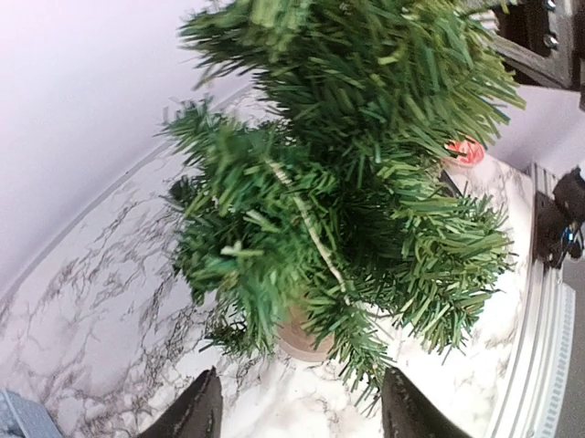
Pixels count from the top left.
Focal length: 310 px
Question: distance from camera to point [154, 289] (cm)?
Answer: 39.3 centimeters

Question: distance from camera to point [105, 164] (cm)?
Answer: 49.7 centimeters

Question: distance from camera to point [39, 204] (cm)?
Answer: 39.7 centimeters

